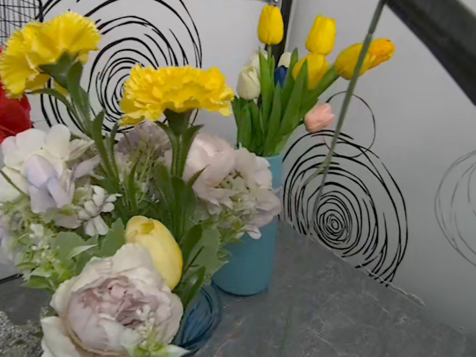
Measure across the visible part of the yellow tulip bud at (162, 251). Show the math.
True size ≈ 4.1 cm
Edge pixels: (131, 218), (181, 272)
Apparent size = sqrt((181 - 131)^2 + (272 - 218)^2) = 74 px
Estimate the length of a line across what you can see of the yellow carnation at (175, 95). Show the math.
True size ≈ 6.8 cm
Edge pixels: (123, 95), (233, 95)
Apparent size = 233 - 123 = 110 px
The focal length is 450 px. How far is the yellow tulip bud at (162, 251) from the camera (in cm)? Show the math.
Distance from the camera = focal length * true size / apparent size = 450 * 4.1 / 74 = 24.9 cm
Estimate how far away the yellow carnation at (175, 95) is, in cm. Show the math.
Distance from the camera = focal length * true size / apparent size = 450 * 6.8 / 110 = 27.8 cm
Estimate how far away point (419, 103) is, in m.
0.737
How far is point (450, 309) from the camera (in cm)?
76.6
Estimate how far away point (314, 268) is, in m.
0.796
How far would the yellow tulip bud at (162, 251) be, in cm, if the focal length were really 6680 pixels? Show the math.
Distance from the camera = focal length * true size / apparent size = 6680 * 4.1 / 74 = 370.1 cm
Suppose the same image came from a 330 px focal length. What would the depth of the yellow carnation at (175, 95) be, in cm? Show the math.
Distance from the camera = focal length * true size / apparent size = 330 * 6.8 / 110 = 20.4 cm
